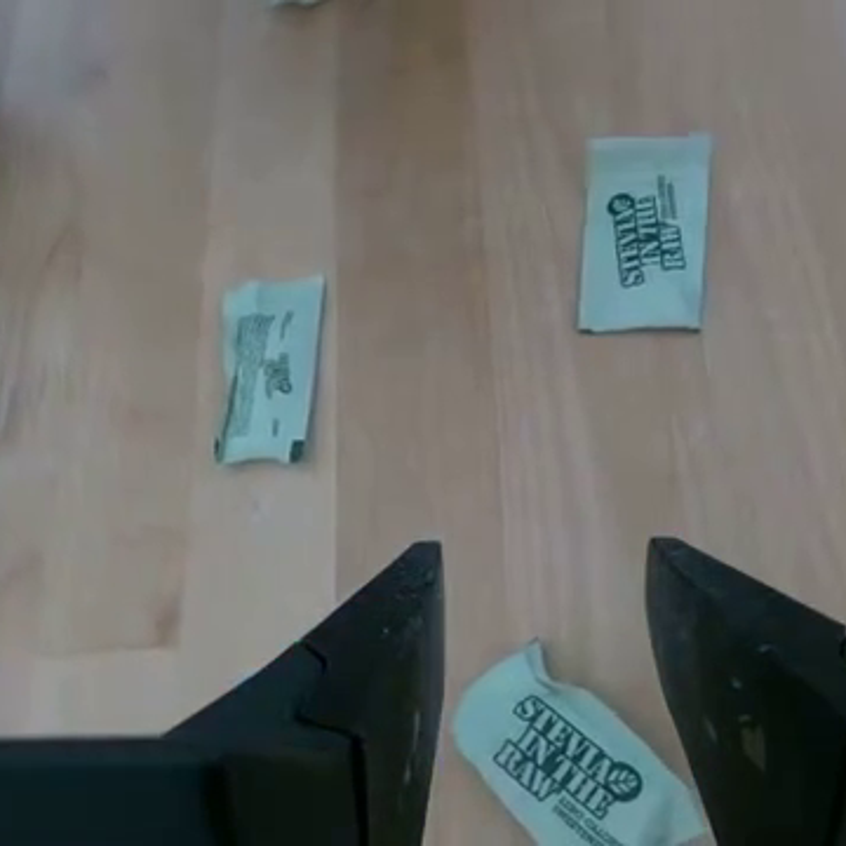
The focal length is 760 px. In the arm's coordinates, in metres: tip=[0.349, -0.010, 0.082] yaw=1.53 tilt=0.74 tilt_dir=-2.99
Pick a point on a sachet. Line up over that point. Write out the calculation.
Sachet: at (560, 757)
Where the gripper would land: (571, 631)
Error right in the image ≈ -0.004 m
Error up in the image ≈ -0.028 m
Image right, in the arm's axes = (cos(yaw), sin(yaw)) = (cos(1.53), sin(1.53)) = (0.041, 0.999)
Image up, in the arm's axes = (-sin(yaw), cos(yaw)) = (-0.999, 0.041)
Move = error right × image right + error up × image up = -0.004 × (0.041, 0.999) + (-0.028) × (-0.999, 0.041) = (0.028, -0.005) m
Target = tip + move = (0.349, -0.010) + (0.028, -0.005) = (0.377, -0.015) m
Length of the move = √(0.028² + (-0.005)²) = 0.028 m
Lined up before moving (within 0.02 m)? 0.028 ≥ 0.02, so no
